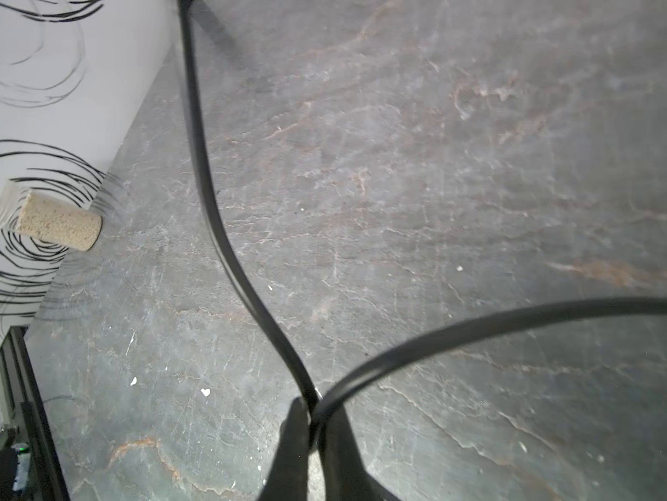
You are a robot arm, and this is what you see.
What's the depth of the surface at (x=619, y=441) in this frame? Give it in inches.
5.2 inches.
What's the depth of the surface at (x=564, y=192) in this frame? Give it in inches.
6.6 inches.
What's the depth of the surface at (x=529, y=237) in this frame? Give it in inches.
6.7 inches.
